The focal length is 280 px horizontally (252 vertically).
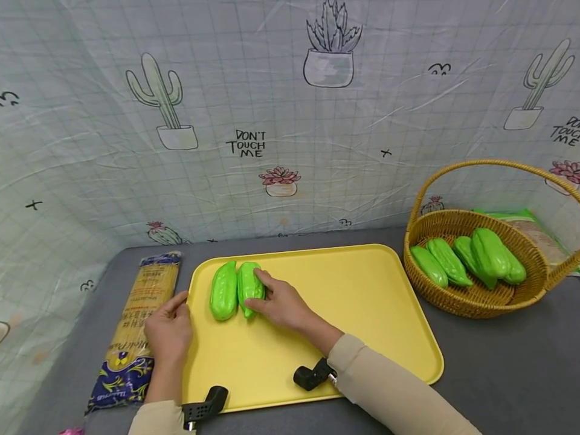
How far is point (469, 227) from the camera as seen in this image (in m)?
0.607

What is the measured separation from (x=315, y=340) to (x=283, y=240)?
1.091 ft

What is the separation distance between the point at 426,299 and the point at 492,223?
245mm

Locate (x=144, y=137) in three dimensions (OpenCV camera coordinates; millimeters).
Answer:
(-244, -151, 508)

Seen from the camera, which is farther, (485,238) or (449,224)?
(449,224)

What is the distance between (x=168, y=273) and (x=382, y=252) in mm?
442

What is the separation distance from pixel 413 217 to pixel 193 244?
0.500 m

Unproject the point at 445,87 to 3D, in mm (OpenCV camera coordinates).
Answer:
(266, -246, 463)

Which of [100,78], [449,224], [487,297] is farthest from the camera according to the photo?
[449,224]

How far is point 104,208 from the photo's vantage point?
1.935ft

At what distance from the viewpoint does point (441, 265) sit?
1.721ft

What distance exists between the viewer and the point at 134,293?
0.562 m

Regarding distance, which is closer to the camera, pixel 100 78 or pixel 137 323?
pixel 100 78

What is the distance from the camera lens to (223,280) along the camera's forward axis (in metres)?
0.542

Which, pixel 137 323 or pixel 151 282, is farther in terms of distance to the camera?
pixel 151 282

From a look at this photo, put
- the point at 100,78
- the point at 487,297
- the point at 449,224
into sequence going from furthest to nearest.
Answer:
the point at 449,224 → the point at 487,297 → the point at 100,78

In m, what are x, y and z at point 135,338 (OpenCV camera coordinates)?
(-0.254, 0.222, 0.497)

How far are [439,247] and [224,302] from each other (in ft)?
1.423

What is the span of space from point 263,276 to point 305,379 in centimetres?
19.4

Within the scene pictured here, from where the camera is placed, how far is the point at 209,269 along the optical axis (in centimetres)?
61.9

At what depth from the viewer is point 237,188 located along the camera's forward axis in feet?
1.990

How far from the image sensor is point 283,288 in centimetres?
47.6

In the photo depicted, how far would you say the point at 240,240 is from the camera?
2.317 ft
